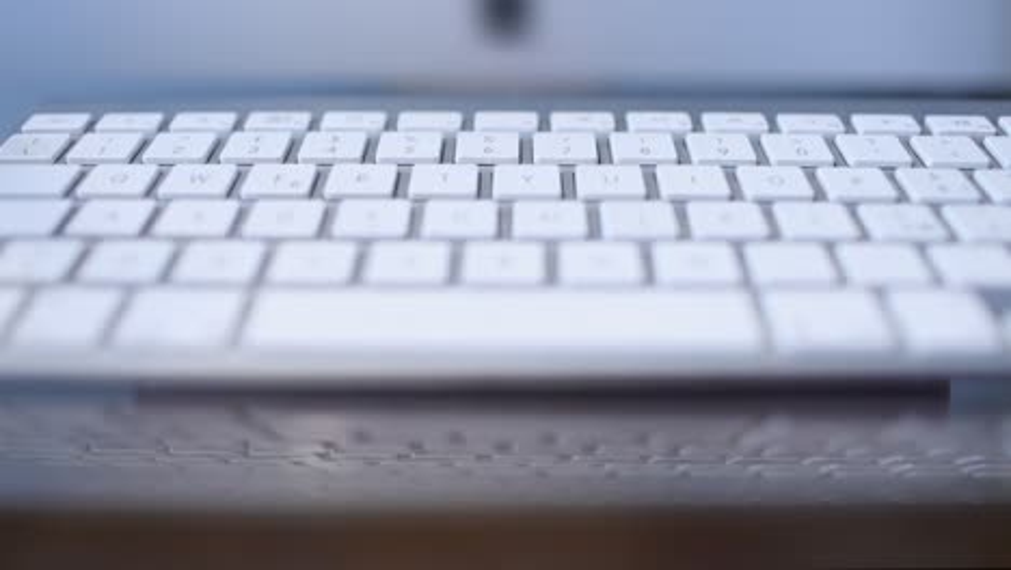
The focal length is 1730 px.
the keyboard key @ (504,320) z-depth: 31 centimetres
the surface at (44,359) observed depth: 31 centimetres
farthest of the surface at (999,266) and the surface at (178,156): the surface at (178,156)
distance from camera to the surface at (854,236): 35 centimetres
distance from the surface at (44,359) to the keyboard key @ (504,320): 8 centimetres
